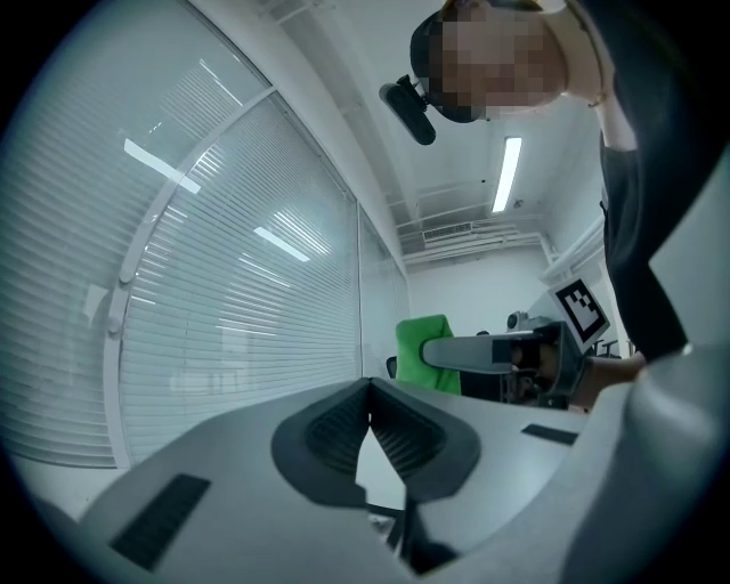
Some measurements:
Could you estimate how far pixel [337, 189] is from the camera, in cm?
Its depth is about 111.8 centimeters.

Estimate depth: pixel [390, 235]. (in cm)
The depth is 242.9 centimeters.

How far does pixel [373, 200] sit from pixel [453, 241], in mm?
Just about 1573 millimeters.

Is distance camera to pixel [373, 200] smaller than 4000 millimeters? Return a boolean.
true

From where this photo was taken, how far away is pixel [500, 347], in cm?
Maybe 11.3 centimeters.

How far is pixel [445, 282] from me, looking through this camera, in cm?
Estimated at 289.4 centimeters.

